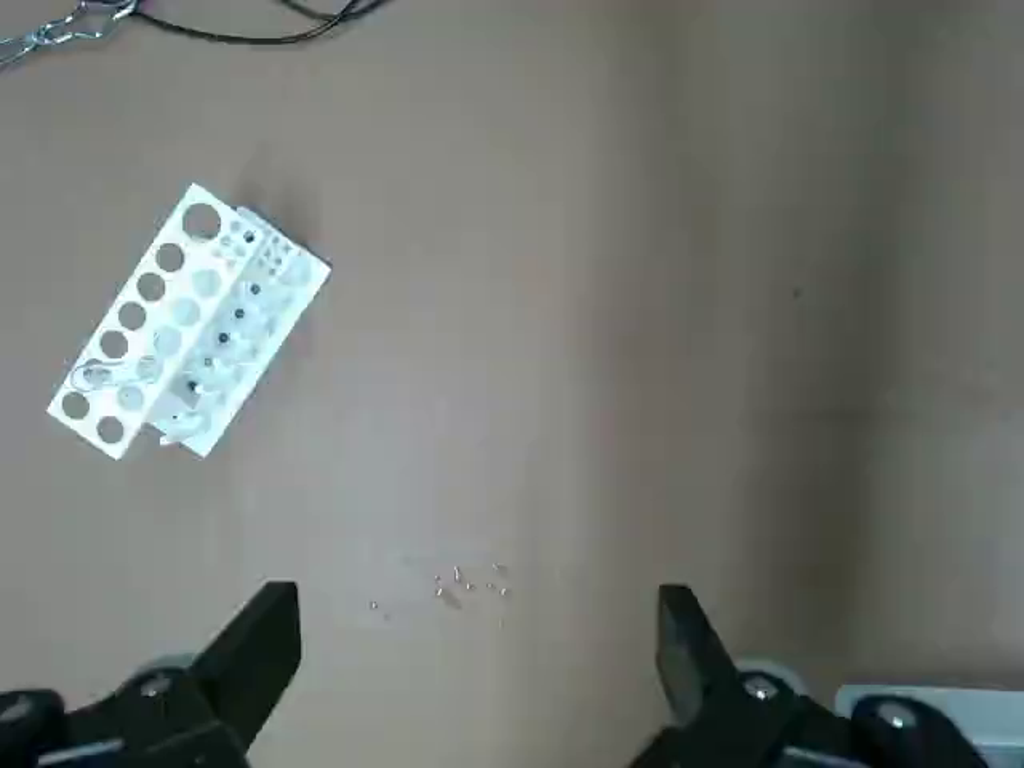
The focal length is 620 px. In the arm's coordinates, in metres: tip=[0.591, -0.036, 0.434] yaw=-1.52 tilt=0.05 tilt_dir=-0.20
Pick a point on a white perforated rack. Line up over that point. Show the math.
White perforated rack: pixel (218, 292)
Going straight down, the gripper lands at: (508, 411)
Gap right in the picture ≈ -0.223 m
Gap up in the picture ≈ 0.104 m
Picture right, in the arm's axes = (cos(yaw), sin(yaw)) = (cos(-1.52), sin(-1.52)) = (0.051, -0.999)
Picture up, in the arm's axes = (-sin(yaw), cos(yaw)) = (0.999, 0.051)
Move = gap right * picture right + gap up * picture up = -0.223 * (0.051, -0.999) + 0.104 * (0.999, 0.051) = (0.093, 0.228) m
Goal = tip + move = (0.591, -0.036) + (0.093, 0.228) = (0.684, 0.192) m
Distance to move = sqrt(0.093^2 + 0.228^2) = 0.246 m
Lined up to begin with (within 0.02 m)? 0.246 >= 0.02, so no
